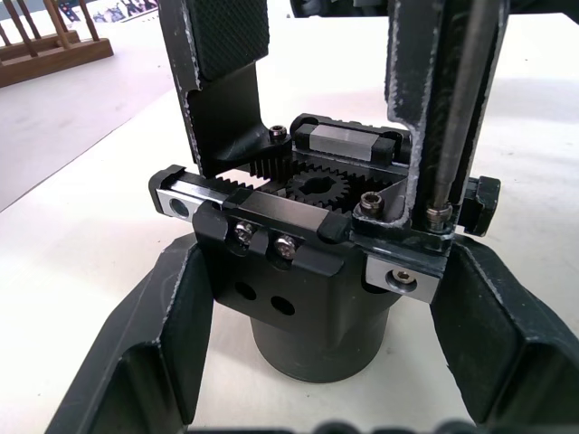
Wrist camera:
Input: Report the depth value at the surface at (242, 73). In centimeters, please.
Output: 8.7
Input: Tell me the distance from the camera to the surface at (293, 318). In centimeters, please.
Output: 7.7
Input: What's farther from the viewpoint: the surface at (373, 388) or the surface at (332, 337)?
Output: surface at (373, 388)
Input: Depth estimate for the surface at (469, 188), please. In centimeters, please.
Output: 8.0
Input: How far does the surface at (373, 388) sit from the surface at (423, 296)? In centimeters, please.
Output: 6.0
